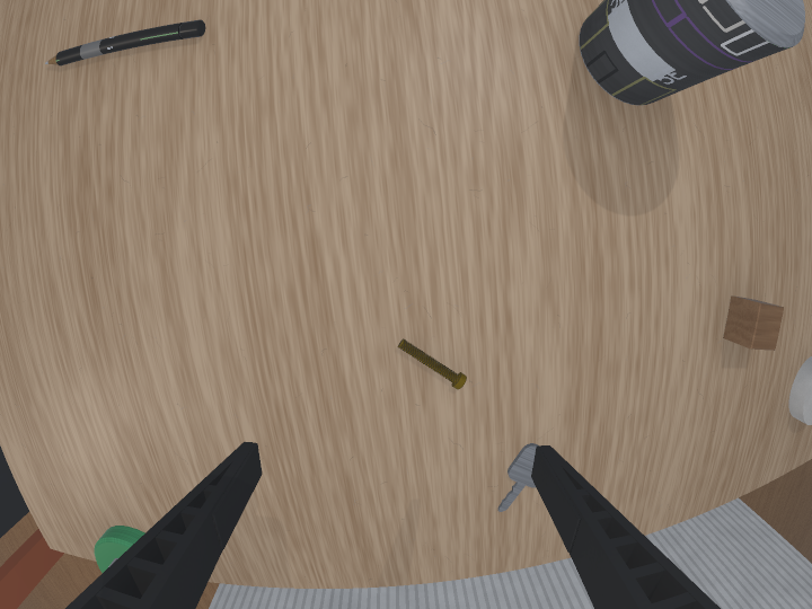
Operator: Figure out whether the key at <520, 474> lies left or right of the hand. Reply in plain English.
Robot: Right, no doubt.
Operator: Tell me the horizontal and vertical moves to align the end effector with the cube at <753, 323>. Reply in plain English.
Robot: You'd go 23 cm right and 2 cm up.
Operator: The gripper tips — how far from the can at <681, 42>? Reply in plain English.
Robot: Close to 20 cm.
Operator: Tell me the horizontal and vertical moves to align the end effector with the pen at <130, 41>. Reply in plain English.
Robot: Move 16 cm left and 19 cm up.
